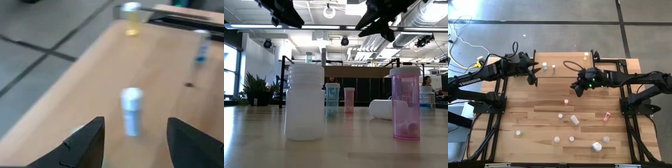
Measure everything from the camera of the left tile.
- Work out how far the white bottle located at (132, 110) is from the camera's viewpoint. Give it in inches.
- 8.8 inches
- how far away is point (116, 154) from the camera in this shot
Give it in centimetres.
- 24.1 centimetres
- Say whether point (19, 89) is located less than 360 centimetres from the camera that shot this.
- yes
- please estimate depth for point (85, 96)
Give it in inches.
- 12.4 inches
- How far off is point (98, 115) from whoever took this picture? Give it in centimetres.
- 28.6 centimetres
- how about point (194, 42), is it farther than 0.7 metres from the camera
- no
